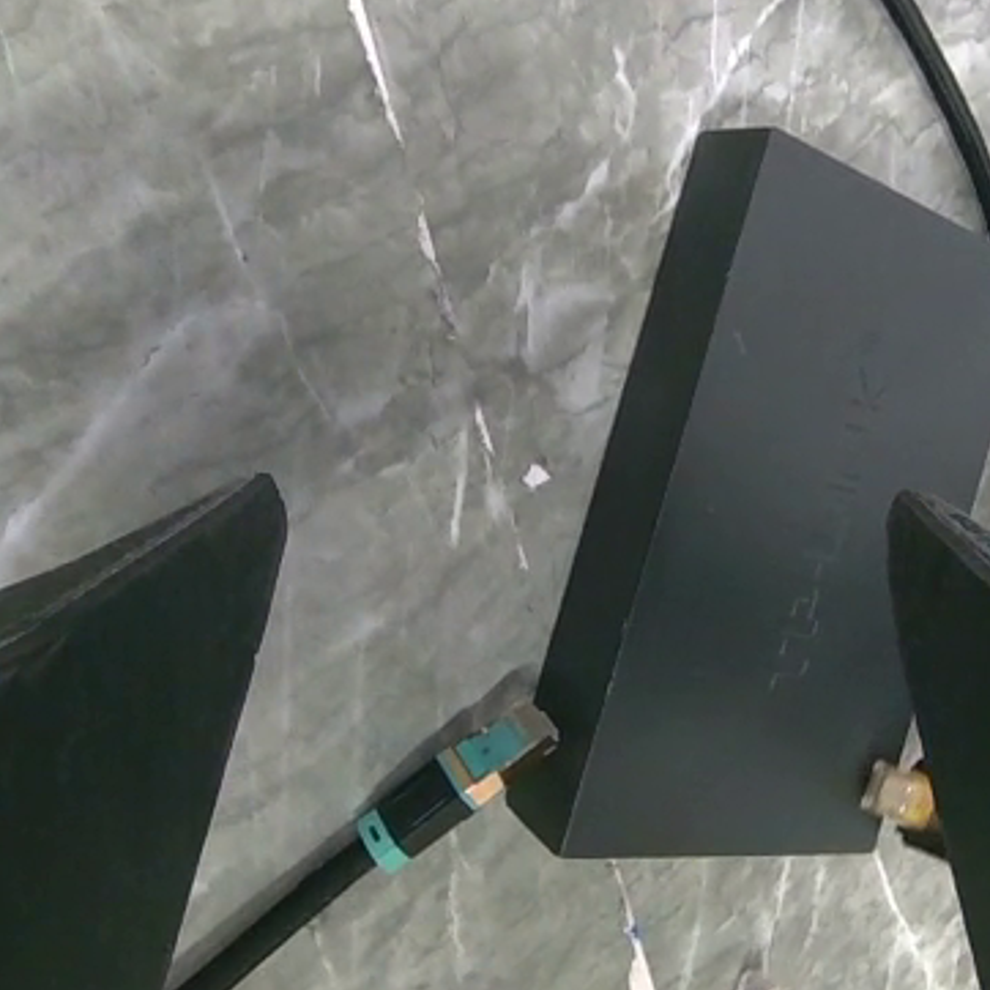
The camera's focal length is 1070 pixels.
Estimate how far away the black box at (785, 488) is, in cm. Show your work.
Real span ≈ 15.8 cm
Edges: (678, 854), (875, 182)
Span in pixels = √((875 - 678)² + (854 - 182)²) = 700 px
Distance = focal length × real span / span in pixels = 1070 × 15.8 / 700 = 24.2 cm
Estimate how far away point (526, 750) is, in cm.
22.3
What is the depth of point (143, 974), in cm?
11.0
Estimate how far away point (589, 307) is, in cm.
23.4
